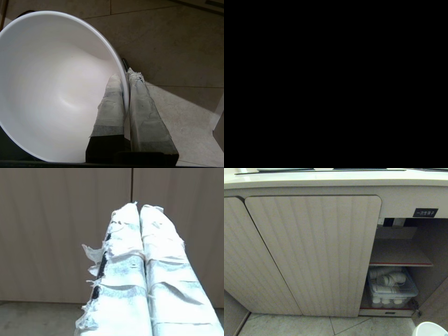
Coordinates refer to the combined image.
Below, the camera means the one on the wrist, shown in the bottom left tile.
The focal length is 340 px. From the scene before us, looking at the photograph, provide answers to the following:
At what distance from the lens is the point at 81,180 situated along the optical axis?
0.519 m

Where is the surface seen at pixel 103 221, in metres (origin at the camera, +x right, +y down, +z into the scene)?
(-0.016, -0.053, 0.592)

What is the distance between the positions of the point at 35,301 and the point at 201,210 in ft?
1.497

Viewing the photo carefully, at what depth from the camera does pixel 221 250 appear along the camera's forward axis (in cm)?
63.8

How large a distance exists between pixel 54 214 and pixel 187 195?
22.1cm

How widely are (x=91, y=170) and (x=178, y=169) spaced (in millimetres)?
126

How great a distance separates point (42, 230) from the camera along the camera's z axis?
2.013ft

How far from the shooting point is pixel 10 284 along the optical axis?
764 mm

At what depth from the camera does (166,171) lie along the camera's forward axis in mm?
497

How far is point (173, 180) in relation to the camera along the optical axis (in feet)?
1.677

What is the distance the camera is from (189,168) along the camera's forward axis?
490mm

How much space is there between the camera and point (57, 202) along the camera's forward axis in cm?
55.6

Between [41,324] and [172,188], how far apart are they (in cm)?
48.9

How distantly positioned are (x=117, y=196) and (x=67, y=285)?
288 millimetres

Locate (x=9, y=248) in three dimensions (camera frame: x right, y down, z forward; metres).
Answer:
(-0.197, -0.008, 0.661)

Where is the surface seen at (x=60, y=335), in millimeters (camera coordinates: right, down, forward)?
(-122, 196, 817)

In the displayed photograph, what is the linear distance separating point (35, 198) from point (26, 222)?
0.065m

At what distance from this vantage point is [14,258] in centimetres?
68.6
